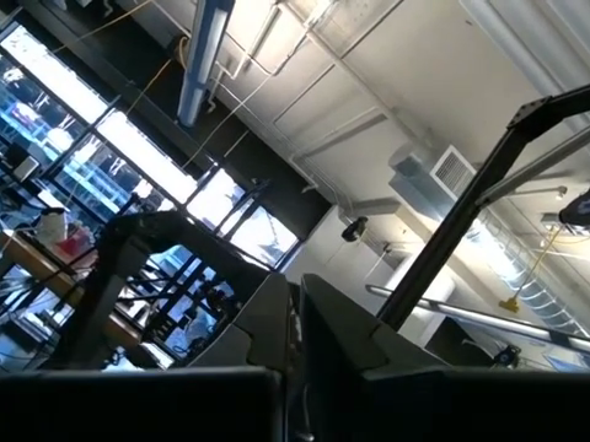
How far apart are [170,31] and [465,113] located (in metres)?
3.27

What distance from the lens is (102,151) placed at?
13.862 ft

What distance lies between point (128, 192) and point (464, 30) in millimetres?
3511

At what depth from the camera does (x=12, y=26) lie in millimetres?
3975

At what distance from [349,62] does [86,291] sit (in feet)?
10.07

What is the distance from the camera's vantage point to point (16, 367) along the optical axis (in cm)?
227.5

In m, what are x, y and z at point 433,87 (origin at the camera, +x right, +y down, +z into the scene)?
(0.966, -0.940, 2.902)

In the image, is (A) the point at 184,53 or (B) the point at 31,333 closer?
(B) the point at 31,333

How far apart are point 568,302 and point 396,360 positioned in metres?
4.17

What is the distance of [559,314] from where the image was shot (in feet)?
11.37

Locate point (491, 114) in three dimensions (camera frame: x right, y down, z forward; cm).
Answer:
(129.9, -70.9, 277.5)

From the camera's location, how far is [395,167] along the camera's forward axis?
3260mm

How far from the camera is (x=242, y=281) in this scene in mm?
528

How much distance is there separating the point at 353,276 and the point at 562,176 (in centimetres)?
286.3

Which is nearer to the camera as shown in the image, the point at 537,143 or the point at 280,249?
the point at 537,143

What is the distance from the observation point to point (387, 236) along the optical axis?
5157 mm

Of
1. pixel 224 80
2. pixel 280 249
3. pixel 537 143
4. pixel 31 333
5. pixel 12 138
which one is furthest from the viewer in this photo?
pixel 280 249

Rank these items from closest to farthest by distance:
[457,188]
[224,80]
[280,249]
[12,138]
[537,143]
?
[537,143]
[457,188]
[12,138]
[224,80]
[280,249]

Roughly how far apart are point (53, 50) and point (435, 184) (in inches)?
162.70

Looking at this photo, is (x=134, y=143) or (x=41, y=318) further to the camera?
(x=134, y=143)

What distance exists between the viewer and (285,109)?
14.562 ft

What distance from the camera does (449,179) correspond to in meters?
3.03

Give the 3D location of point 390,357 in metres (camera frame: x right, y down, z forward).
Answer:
(0.016, 0.023, 0.068)
